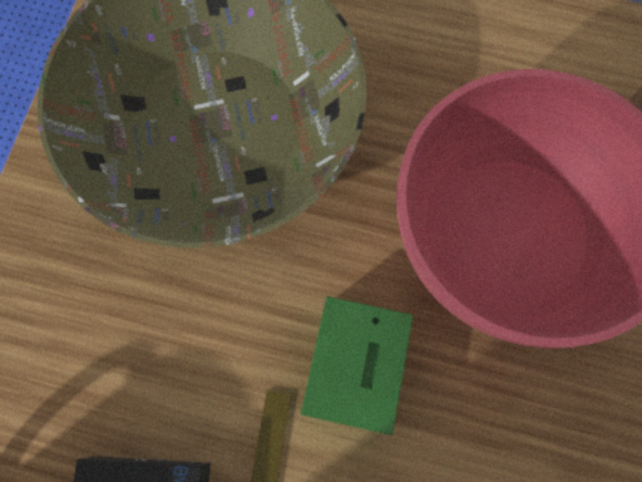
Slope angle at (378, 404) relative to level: 0 degrees
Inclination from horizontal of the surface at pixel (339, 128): 51 degrees
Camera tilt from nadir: 16 degrees
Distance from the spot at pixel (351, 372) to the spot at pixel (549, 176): 7 inches
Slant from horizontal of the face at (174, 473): 0 degrees
